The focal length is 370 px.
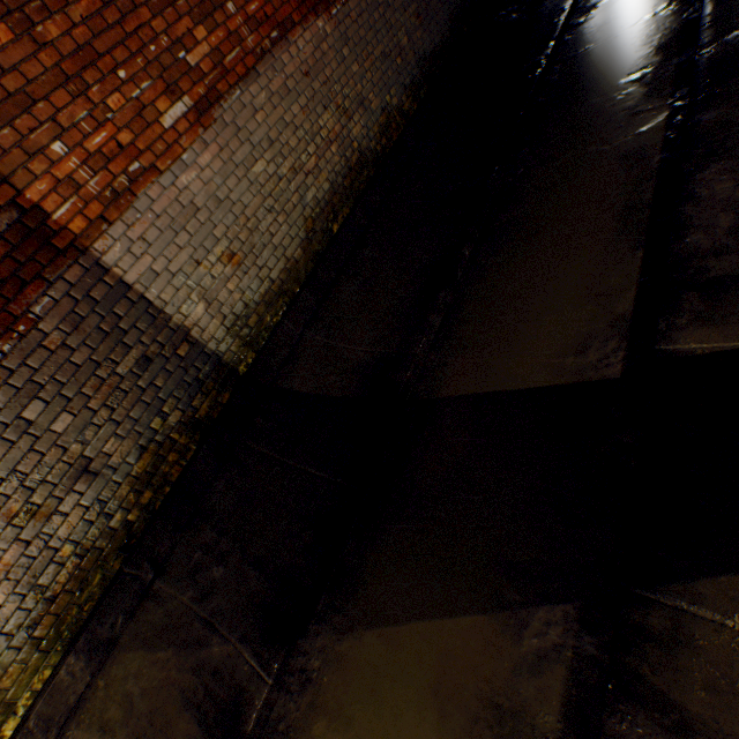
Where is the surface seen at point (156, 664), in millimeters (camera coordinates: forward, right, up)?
(2684, -1547, -2143)

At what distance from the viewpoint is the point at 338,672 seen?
2.18 metres

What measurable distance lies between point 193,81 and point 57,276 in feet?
6.80

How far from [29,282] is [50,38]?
5.43 feet

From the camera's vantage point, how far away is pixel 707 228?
7.44 feet

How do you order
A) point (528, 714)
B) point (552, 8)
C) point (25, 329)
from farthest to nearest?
1. point (552, 8)
2. point (25, 329)
3. point (528, 714)

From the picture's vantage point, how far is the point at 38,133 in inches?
99.0

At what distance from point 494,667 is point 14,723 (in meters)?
3.29

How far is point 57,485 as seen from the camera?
2670 mm

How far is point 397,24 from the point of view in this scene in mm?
5148

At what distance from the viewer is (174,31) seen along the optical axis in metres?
3.10

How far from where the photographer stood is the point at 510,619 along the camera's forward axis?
1.84 m

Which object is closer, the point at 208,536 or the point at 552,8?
the point at 208,536

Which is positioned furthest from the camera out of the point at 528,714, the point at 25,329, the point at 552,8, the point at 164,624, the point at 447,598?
the point at 552,8

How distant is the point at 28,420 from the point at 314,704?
8.60 ft

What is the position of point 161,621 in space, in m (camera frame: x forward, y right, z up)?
(2.82, -1.59, -1.92)

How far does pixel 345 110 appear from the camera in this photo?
4516mm

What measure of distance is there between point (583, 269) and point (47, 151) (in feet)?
12.9

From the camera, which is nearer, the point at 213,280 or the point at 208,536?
the point at 208,536

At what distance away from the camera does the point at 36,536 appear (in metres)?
2.60

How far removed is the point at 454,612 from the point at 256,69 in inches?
192

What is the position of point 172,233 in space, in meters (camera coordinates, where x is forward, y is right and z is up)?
(3.17, -1.69, 1.16)

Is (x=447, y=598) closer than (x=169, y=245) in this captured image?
Yes
